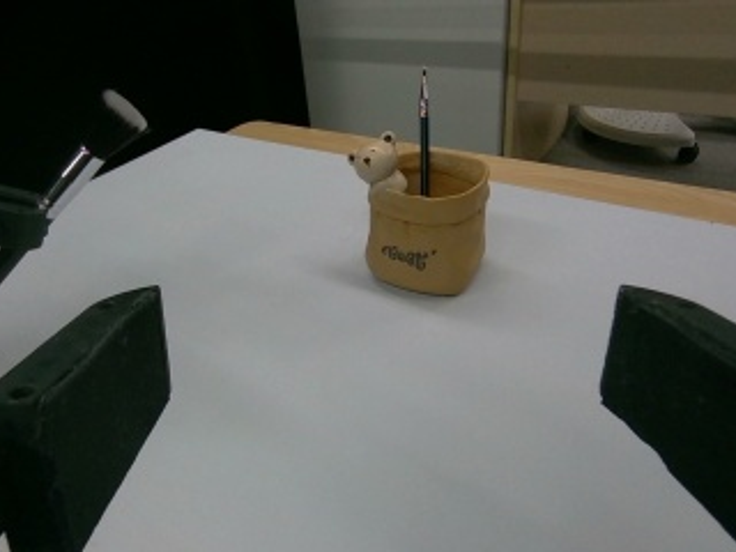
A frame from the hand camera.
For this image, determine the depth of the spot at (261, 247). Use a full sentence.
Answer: From where the picture was taken, the spot at (261, 247) is about 42.2 centimetres away.
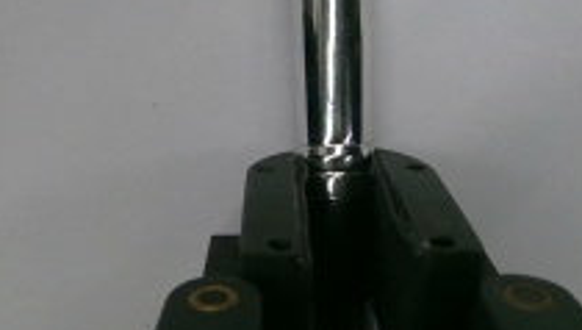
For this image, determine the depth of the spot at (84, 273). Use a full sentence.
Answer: From where the picture was taken, the spot at (84, 273) is about 11.1 centimetres away.
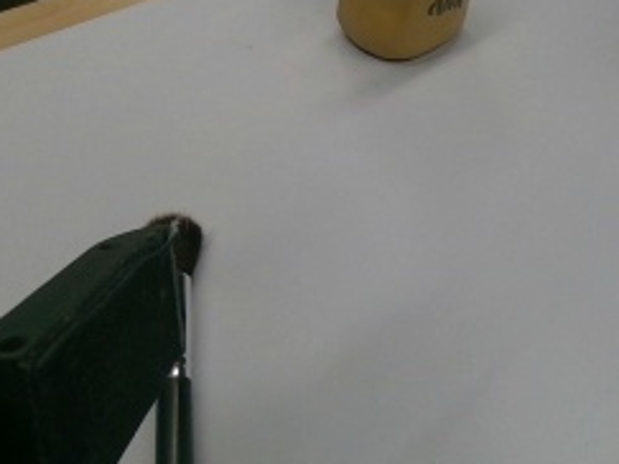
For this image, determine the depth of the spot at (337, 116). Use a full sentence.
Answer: From where the picture was taken, the spot at (337, 116) is about 30.7 centimetres away.
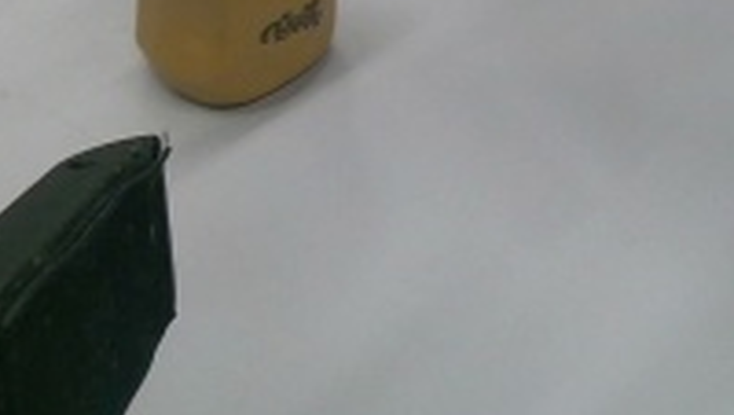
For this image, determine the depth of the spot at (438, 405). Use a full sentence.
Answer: From where the picture was taken, the spot at (438, 405) is about 23.8 centimetres away.
